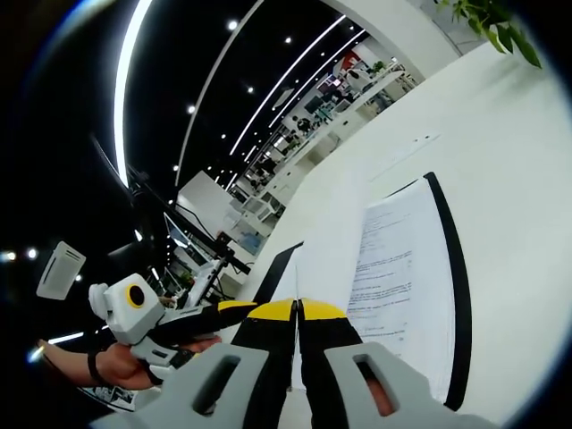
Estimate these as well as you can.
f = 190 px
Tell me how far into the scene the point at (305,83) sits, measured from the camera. Roughly 523.3cm.
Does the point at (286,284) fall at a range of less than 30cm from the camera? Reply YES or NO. NO.
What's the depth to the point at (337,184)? Roughly 59.7cm.
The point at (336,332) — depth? Roughly 7.0cm.
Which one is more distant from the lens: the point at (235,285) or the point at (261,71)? The point at (261,71).
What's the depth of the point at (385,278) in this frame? Roughly 19.5cm.
